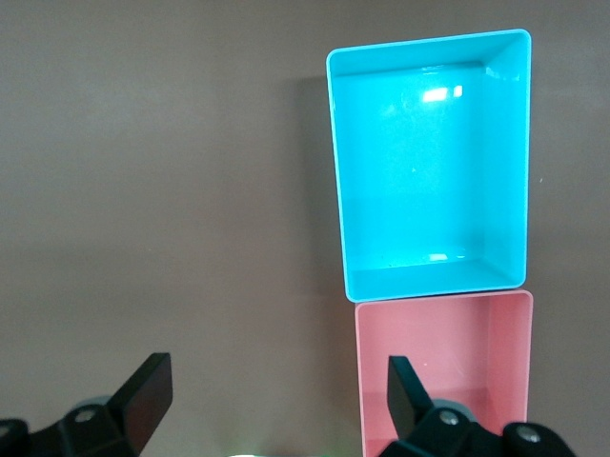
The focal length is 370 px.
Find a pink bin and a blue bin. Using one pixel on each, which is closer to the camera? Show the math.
Pink bin: pixel (464, 343), depth ≈ 61.5 cm
Blue bin: pixel (431, 113), depth ≈ 54.5 cm
Depths: 54.5 < 61.5
Closer: blue bin
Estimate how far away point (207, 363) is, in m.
0.634
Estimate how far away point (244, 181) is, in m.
0.571
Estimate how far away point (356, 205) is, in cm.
57.4
